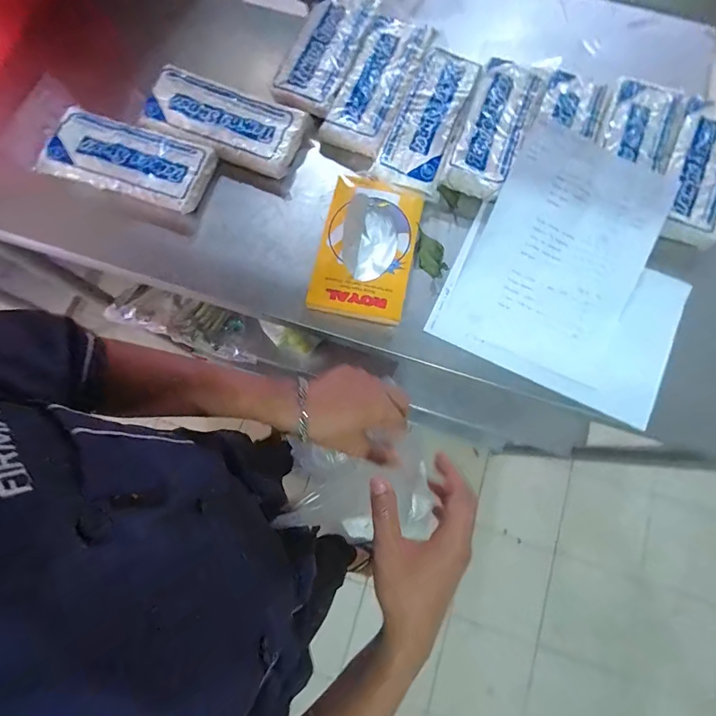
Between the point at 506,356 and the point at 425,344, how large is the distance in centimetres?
10.5

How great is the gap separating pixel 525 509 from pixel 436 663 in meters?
0.584

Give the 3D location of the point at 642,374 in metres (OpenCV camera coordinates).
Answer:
(0.355, 0.020, 0.491)

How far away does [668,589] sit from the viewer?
4.279 feet

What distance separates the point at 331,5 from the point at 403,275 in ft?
1.404

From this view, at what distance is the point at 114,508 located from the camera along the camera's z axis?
8.93 inches

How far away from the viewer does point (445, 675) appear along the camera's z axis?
127.7 centimetres

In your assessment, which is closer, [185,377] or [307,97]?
[185,377]

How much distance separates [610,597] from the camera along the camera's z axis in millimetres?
1393

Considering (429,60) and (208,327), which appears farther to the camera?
(208,327)

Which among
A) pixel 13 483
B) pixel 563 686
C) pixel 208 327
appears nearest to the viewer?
pixel 13 483

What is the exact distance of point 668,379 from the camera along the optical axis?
60.2 cm

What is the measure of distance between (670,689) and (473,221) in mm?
1608

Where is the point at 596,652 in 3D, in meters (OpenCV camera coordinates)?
(0.814, 1.006, 1.343)

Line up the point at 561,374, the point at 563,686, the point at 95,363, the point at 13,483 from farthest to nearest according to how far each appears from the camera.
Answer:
the point at 563,686 → the point at 561,374 → the point at 95,363 → the point at 13,483

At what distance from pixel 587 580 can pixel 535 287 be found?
4.731 feet

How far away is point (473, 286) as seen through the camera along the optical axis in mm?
524

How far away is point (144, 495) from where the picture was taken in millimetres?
251

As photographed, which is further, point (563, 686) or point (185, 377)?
point (563, 686)

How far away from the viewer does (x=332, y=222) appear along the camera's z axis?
0.516 metres

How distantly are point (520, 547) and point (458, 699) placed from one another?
19.90 inches

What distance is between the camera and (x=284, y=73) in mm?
546

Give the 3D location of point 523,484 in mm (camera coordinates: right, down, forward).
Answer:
(601, 459, 1426)
